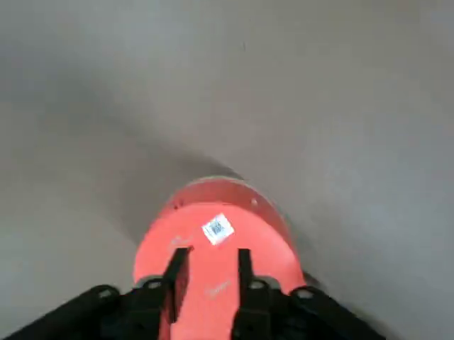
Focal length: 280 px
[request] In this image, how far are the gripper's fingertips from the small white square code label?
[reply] ~0.113 m.
